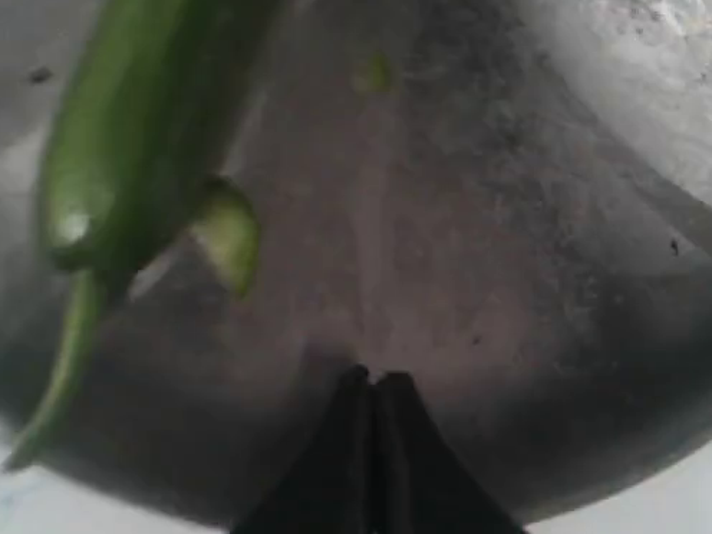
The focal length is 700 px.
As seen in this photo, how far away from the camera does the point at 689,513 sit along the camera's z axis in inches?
6.58

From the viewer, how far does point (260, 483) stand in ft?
0.462

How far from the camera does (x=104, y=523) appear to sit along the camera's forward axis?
13.4 cm

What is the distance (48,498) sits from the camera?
131 mm

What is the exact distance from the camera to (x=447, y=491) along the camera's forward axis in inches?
3.20

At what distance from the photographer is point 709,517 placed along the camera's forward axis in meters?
0.169

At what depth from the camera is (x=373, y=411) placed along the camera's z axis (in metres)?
0.102

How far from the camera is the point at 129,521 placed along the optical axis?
13.4 cm
